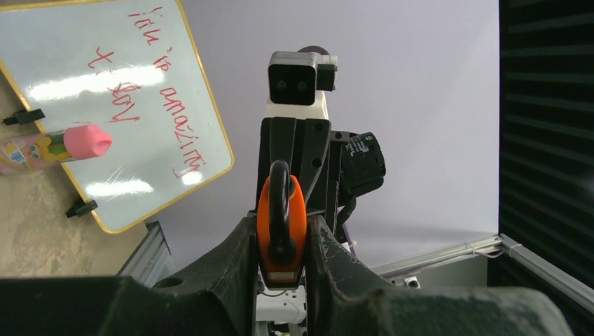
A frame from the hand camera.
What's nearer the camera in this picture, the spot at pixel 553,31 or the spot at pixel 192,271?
The spot at pixel 192,271.

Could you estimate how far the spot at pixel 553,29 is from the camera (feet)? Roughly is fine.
~6 ft.

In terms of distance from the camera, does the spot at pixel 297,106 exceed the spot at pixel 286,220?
Yes.

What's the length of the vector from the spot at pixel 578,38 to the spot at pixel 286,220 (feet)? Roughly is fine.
~8 ft.

